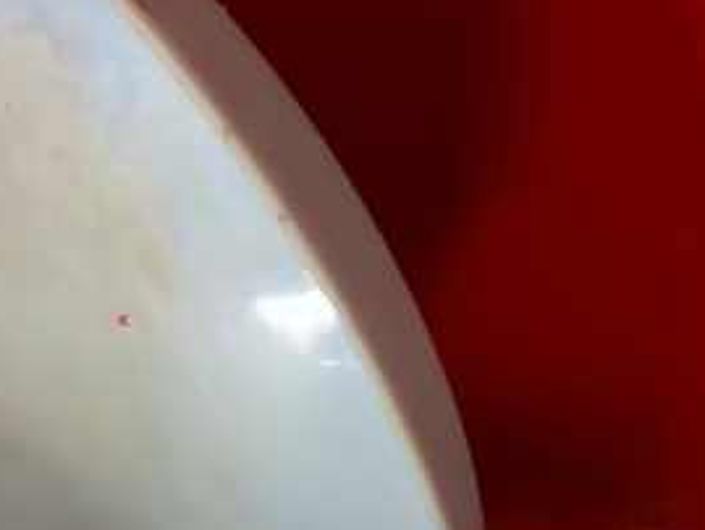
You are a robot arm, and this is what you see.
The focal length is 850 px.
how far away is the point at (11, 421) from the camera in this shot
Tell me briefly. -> Approximately 129 mm.
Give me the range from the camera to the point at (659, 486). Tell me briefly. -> The depth is 97 mm.
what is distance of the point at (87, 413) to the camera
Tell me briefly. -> The depth is 122 mm.
